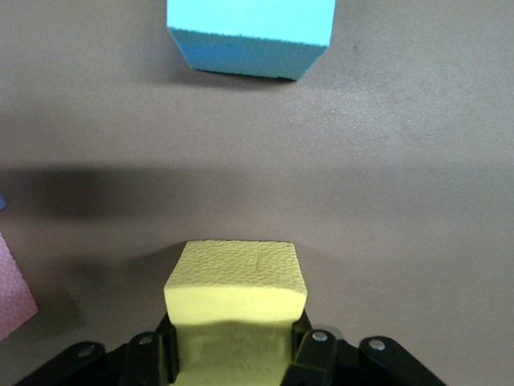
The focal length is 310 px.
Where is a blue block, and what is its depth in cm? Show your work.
Position in the image: (261, 38)
Edges: (175, 39), (329, 39)
Apparent size = 329 - 175 = 154 px
True size ~ 5.8 cm
Distance = focal length * true size / apparent size = 310 * 5.8 / 154 = 11.7 cm
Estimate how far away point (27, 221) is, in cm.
17.3
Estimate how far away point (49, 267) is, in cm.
17.7
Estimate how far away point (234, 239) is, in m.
0.181
